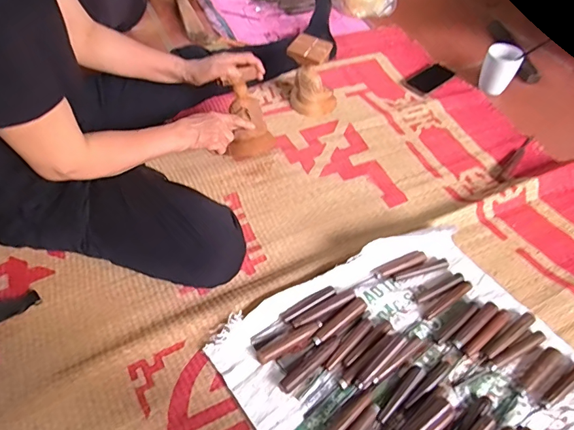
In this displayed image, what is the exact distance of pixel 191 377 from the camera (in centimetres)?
66.3

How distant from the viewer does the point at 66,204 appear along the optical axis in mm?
704

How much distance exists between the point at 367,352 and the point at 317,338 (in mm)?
82

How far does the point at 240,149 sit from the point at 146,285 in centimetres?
35.3

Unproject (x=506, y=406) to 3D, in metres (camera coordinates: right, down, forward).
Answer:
(0.325, 0.284, 0.640)

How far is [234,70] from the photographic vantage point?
2.699 ft

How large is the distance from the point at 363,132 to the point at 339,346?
545mm

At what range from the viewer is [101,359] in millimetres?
667

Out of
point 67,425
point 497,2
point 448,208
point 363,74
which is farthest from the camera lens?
point 497,2

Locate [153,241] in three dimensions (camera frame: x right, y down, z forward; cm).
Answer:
(-22.2, 4.4, 71.7)

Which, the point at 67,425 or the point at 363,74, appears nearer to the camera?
the point at 67,425

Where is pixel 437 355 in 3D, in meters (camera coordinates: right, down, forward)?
(0.238, 0.222, 0.683)

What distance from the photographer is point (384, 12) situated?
1347 millimetres

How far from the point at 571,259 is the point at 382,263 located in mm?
362

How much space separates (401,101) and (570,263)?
541mm

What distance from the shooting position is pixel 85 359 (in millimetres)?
667

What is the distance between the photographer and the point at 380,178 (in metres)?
0.938

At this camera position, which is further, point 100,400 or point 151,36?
point 151,36

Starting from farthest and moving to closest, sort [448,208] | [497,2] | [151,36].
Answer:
[497,2] → [151,36] → [448,208]

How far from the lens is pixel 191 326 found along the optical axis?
27.69 inches

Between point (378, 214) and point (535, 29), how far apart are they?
3.004ft

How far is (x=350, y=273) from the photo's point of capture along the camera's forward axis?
0.759 meters

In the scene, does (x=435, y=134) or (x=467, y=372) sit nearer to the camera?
(x=467, y=372)
